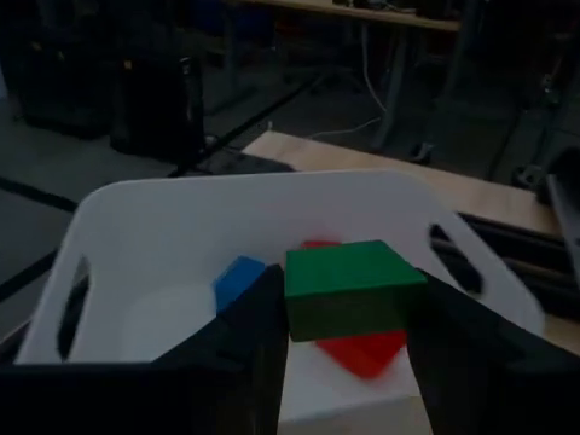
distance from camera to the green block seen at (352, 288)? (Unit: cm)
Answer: 8.8 cm.
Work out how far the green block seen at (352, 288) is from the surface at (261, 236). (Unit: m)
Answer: 0.163 m.
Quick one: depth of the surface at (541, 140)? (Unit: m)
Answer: 2.072 m.
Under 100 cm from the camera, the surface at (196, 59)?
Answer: No.
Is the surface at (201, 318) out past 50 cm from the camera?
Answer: No.
